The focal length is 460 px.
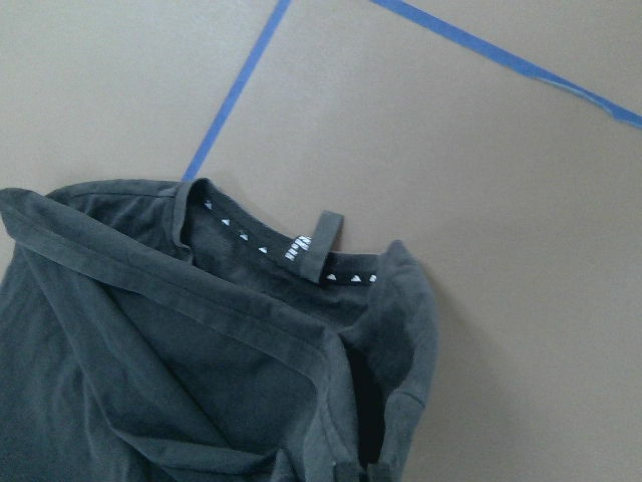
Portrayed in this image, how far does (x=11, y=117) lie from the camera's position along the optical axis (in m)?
0.448

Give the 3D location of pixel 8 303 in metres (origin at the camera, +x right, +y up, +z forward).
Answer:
(-0.288, -0.059, 0.424)

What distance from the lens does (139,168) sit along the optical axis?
404 mm

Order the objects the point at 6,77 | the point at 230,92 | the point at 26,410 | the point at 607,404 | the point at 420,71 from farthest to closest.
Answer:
1. the point at 6,77
2. the point at 26,410
3. the point at 230,92
4. the point at 420,71
5. the point at 607,404

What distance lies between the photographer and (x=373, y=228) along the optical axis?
1.133ft

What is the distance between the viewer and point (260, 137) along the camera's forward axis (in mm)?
374

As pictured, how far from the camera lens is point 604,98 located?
12.02 inches

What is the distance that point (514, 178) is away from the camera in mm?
319

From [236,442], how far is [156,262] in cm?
15.1

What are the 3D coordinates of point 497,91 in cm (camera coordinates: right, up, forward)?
(12.2, 10.3, 32.5)

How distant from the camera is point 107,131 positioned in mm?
416

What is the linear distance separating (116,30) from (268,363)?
1.065ft

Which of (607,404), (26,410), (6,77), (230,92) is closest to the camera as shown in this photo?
(607,404)

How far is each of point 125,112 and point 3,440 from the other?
30.9 cm

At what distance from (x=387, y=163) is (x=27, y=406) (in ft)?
1.240

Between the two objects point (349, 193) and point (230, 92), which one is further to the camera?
point (230, 92)

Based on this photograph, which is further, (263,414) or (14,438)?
(14,438)

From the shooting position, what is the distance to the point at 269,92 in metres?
0.373

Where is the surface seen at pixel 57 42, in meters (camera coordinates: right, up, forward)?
(-0.250, 0.186, 0.437)

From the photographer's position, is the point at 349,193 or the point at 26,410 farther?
the point at 26,410

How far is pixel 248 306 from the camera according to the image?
348mm

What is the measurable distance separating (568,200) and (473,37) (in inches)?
5.19
